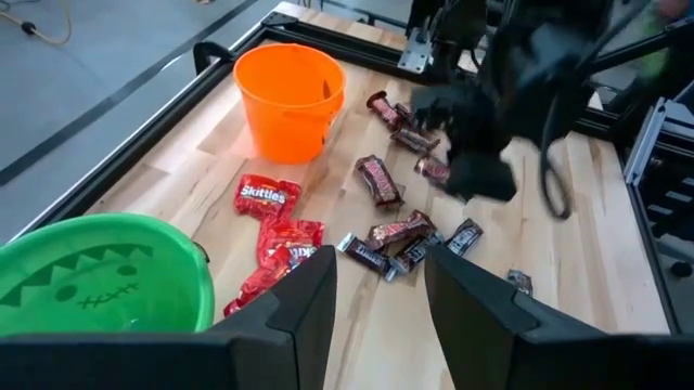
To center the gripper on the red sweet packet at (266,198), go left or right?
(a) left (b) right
a
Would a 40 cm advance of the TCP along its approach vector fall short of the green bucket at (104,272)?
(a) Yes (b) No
b
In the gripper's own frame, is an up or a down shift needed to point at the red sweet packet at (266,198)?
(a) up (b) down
b
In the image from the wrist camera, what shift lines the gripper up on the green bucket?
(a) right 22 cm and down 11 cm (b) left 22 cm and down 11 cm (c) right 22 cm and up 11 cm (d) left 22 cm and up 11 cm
b
